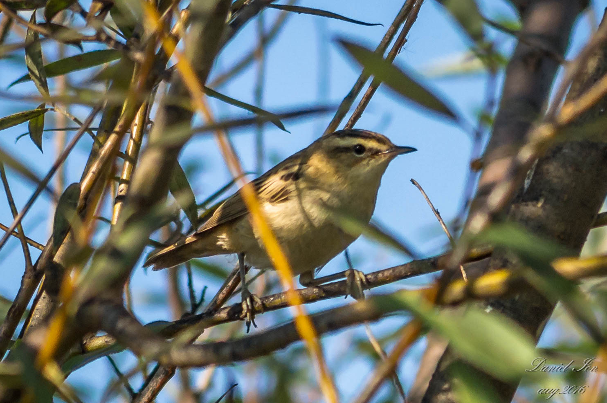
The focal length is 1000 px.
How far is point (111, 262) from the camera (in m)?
0.357
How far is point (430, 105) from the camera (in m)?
0.334
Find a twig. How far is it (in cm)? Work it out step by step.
Position in the image: (282, 300)
Endpoints: (84, 348), (488, 251)
Size in the image = sqrt((488 - 84)^2 + (348 - 251)^2) = 415 px
True size ≈ 19.0 cm
Depth = focal length * true size / size in the image = 1000 * 19.0 / 415 = 45.8 cm
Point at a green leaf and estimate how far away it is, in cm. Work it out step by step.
Position in the image: (476, 335)
Endpoints: (390, 295), (545, 374)
Size in the image = sqrt((545 - 390)^2 + (374 - 295)^2) = 174 px
True size ≈ 5.4 cm
Depth = focal length * true size / size in the image = 1000 * 5.4 / 174 = 31.0 cm
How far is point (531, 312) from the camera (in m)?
0.413
